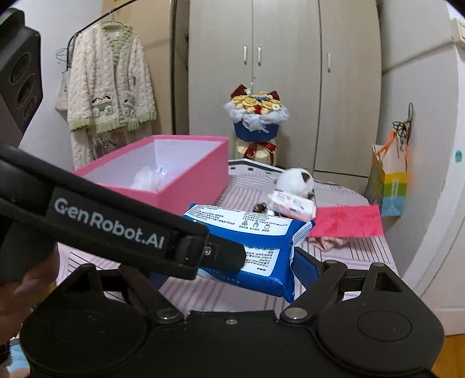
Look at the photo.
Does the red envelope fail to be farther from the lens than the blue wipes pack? no
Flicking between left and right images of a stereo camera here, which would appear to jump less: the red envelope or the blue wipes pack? the red envelope
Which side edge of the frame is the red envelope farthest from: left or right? left
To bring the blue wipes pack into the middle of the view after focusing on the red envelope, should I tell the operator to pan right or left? left
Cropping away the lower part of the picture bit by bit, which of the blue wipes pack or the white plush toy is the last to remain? the white plush toy
